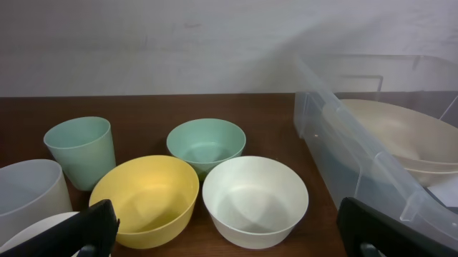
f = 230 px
Q: In this image, is the yellow bowl near (150, 185) less than 13 centimetres from the tips of the fingers? Answer yes or no.
A: no
Q: Left or right: which way must the jaws travel to line up with the white bowl near (255, 193)?
A: right
Q: How far away along the pointing direction is the white bowl near (255, 193) from the gripper fingertips in centimeters?
A: 17.5 centimetres
Q: Is the mint-green bowl near (207, 140) found on the right side of the jaws from the camera's view? Answer yes or no.
A: no
Q: How far must I push the gripper forward so the fingertips line up with the mint-green bowl near (207, 140) in centimeters?
A: 29.3 centimetres
